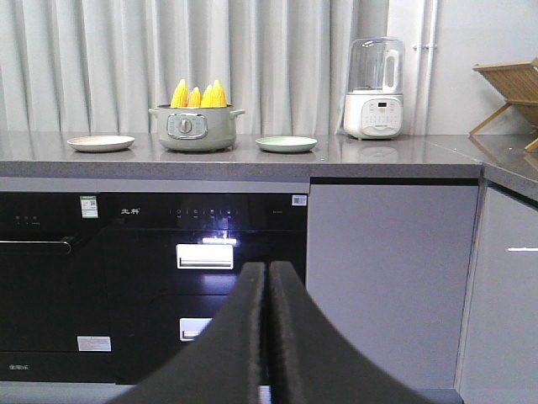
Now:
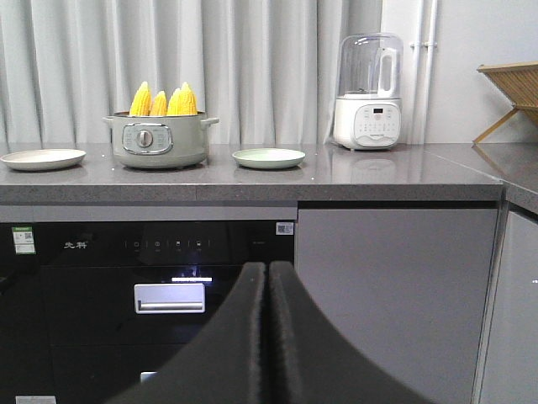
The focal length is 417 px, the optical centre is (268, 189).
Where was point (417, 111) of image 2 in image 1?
[419, 105]
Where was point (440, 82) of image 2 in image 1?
[440, 79]
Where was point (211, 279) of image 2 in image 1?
[238, 242]
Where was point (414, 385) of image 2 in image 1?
[408, 336]
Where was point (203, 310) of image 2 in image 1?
[231, 267]
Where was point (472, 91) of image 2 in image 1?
[469, 87]
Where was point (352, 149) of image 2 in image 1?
[359, 138]
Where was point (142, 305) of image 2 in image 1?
[182, 261]
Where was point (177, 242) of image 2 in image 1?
[211, 210]
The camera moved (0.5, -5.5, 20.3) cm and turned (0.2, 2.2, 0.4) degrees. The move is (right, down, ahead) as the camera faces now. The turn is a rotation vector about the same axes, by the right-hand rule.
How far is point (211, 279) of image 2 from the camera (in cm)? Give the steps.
Same point in image 1: (238, 242)
Lens distortion: small
Without the rotation = (238, 242) rotated by (-0.2, -2.2, -0.4) degrees = (222, 244)
Shift in y = 244 − 279 = -35 px
Pixels from centre = 244 − 189 = 55 px
Depth = (focal length × move down − pixels from centre × move ahead) / shift = (417 × (-5.5) − 55 × 20.3) / (-35) = (-2293.5 − 1116.5) / (-35) = -3410 / (-35) = 97.4 cm
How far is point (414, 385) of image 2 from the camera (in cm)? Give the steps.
Same point in image 1: (408, 336)
Lens distortion: small
Without the rotation = (408, 336) rotated by (-0.2, -2.2, -0.4) degrees = (392, 335)
Shift in y = 335 − 385 = -50 px
Pixels from centre = 335 − 189 = 146 px
Depth = (focal length × move down − pixels from centre × move ahead) / shift = (417 × (-5.5) − 146 × 20.3) / (-50) = (-2293.5 − 2963.8) / (-50) = -5257.3 / (-50) = 105.1 cm
